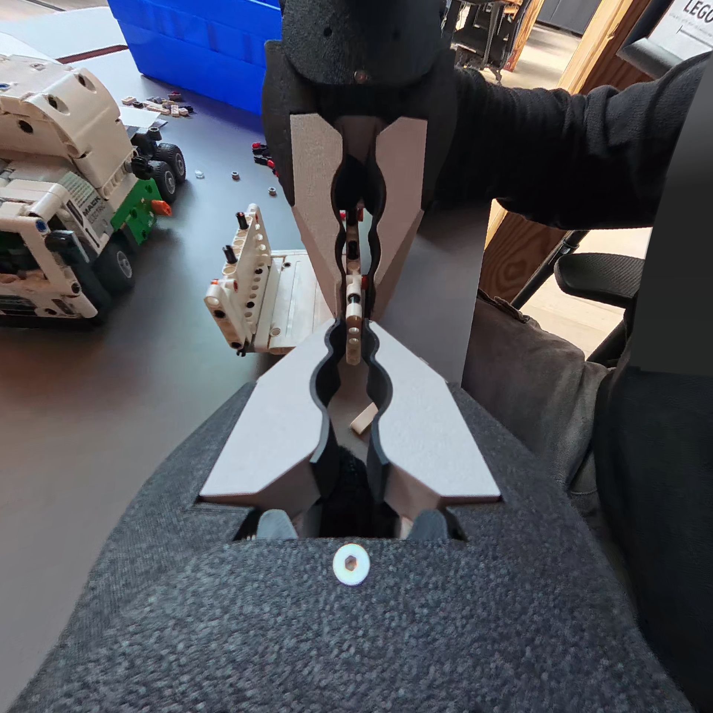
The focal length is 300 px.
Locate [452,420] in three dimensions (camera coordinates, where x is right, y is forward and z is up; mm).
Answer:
(27, 83, -18)

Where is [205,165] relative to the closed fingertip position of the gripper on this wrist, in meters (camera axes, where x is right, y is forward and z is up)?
(-0.157, 0.160, 0.185)

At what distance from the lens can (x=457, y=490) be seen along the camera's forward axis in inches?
2.56

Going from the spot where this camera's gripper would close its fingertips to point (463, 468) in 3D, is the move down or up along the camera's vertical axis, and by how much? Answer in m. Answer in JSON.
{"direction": "down", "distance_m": 0.041}

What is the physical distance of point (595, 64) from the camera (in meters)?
0.508

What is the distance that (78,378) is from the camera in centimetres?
17.2

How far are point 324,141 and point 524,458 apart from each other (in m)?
0.155

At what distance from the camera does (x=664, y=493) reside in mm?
240

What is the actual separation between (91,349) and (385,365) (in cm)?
18.9

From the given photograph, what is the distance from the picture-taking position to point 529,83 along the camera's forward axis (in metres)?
3.412

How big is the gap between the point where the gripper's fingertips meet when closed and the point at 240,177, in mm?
260

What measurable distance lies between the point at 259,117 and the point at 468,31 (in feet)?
10.666

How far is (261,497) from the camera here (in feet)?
0.209

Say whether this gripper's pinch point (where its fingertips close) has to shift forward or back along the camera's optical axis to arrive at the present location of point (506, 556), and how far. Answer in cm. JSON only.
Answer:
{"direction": "back", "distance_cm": 9.9}

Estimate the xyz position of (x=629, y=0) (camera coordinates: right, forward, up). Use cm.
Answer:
(41.3, 45.3, 53.9)

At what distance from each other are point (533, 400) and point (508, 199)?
0.785 ft

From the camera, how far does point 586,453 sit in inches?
13.52

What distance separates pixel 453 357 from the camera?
220 mm

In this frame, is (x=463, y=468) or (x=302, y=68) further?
(x=302, y=68)

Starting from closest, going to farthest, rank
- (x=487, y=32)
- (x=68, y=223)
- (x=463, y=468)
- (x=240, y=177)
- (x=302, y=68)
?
1. (x=463, y=468)
2. (x=302, y=68)
3. (x=68, y=223)
4. (x=240, y=177)
5. (x=487, y=32)

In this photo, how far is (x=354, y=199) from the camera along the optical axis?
181 millimetres

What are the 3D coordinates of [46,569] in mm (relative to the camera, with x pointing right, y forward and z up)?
(-130, 126, -90)

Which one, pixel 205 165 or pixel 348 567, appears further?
pixel 205 165

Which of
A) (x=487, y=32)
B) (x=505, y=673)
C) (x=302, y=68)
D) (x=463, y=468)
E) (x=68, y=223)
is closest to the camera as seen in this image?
(x=505, y=673)

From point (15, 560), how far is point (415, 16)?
0.959 feet

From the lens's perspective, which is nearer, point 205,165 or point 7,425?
point 7,425

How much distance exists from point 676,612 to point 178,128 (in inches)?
25.16
